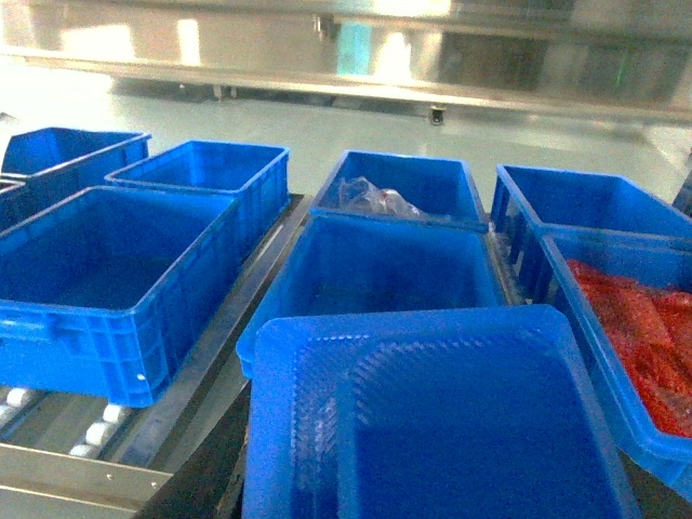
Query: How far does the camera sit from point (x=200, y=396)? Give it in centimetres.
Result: 62.0 cm
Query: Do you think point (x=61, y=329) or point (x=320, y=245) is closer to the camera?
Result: Point (x=61, y=329)
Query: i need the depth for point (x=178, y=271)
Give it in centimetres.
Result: 62.4 cm
